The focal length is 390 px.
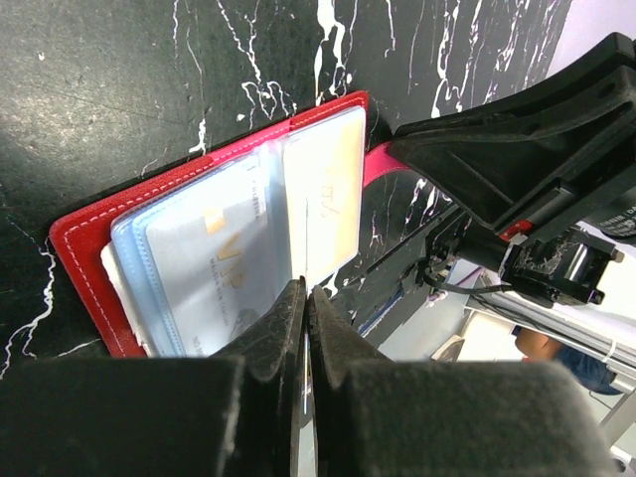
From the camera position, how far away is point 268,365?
7.3 cm

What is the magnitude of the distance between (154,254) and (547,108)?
202 mm

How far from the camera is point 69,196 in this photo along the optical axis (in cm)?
11.1

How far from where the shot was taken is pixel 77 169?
4.32 inches

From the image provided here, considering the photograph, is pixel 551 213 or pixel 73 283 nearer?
pixel 73 283

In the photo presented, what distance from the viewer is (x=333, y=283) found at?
0.877 ft

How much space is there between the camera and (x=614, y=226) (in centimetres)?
20.6

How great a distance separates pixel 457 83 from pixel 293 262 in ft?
0.700

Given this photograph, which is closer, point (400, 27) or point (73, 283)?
point (73, 283)

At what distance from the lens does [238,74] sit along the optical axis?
140mm

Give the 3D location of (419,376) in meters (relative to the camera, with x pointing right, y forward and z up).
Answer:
(0.009, 0.033, -0.011)

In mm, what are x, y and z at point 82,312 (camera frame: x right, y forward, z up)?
(-75, 128, -24)

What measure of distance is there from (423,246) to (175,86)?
331mm

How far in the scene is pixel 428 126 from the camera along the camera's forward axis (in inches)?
9.14

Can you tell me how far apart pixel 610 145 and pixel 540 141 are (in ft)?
0.096

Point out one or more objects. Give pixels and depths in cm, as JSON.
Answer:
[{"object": "grey card", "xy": [200, 269], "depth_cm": 14.7}]

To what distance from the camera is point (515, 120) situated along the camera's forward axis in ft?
0.655

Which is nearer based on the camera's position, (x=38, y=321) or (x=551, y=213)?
(x=38, y=321)
